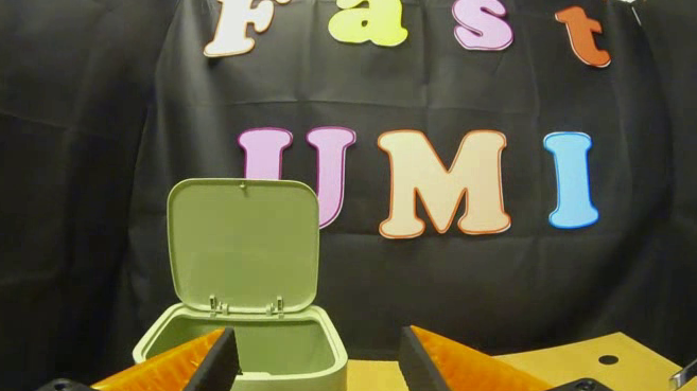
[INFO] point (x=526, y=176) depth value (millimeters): 757
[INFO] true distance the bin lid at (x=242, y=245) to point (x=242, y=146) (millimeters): 512
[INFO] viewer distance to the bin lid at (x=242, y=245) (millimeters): 375
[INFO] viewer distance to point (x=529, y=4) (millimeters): 770
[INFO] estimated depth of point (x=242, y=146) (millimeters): 819
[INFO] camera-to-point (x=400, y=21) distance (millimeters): 807
